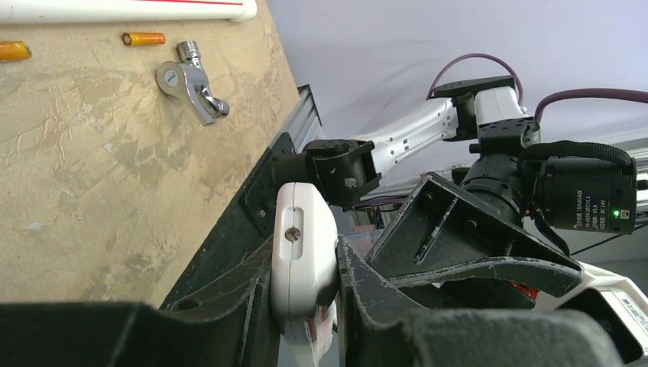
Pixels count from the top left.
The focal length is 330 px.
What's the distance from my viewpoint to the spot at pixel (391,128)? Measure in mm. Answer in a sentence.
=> The spot at pixel (391,128) is at a depth of 470 mm.
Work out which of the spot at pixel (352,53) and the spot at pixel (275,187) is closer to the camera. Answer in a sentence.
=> Out of the spot at pixel (352,53) and the spot at pixel (275,187), closest to the camera is the spot at pixel (275,187).
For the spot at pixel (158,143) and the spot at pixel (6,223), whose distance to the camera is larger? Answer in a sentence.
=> Of the spot at pixel (158,143) and the spot at pixel (6,223), the more remote from the camera is the spot at pixel (158,143).
